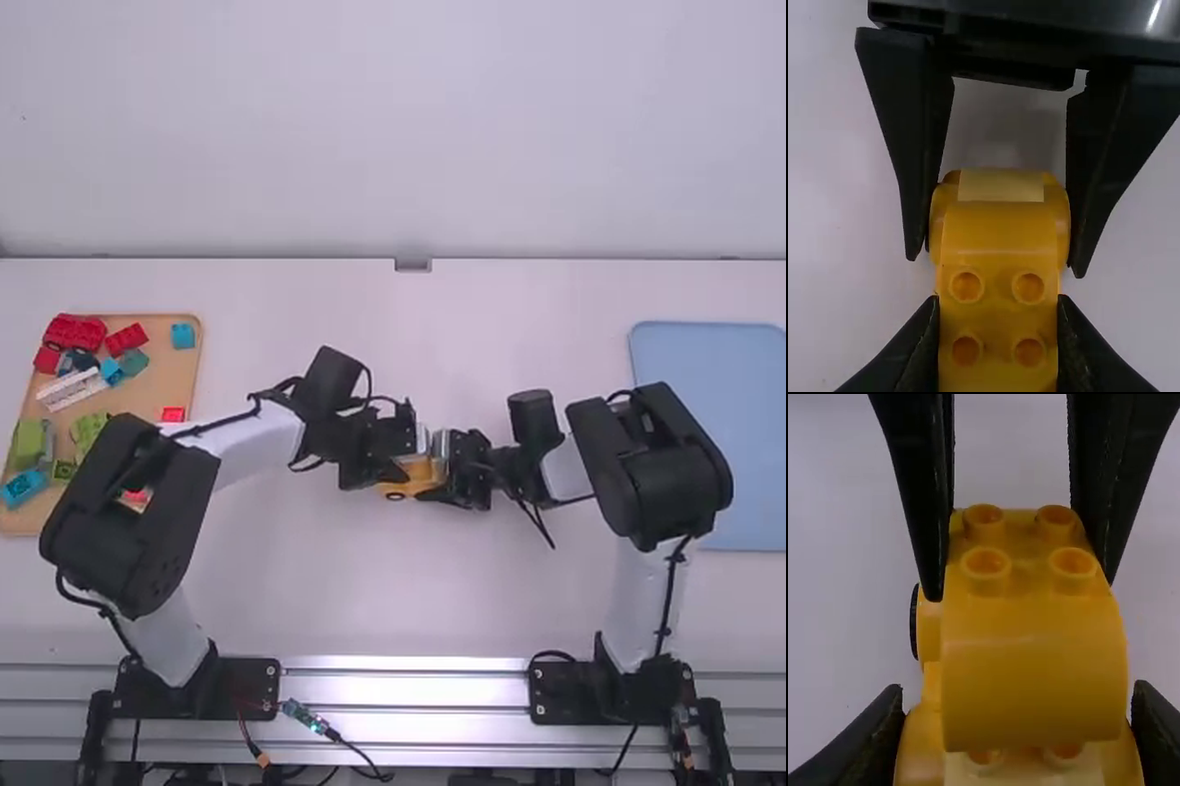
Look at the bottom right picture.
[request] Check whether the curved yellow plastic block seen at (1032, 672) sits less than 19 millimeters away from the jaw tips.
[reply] Nope.
